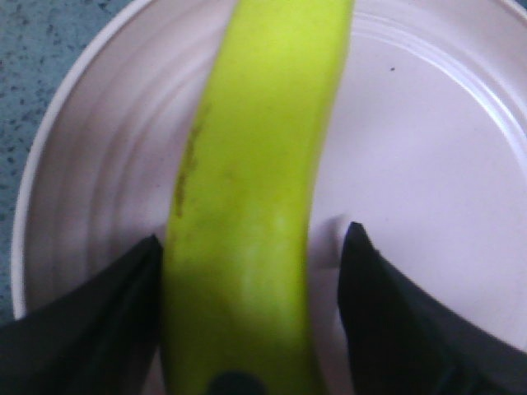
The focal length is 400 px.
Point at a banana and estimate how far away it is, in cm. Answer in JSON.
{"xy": [236, 331], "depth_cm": 9.2}
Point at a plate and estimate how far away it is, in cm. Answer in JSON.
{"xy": [423, 162], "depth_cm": 14.9}
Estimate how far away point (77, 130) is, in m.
0.118
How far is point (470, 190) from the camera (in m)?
0.149
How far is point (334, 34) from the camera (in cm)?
11.7
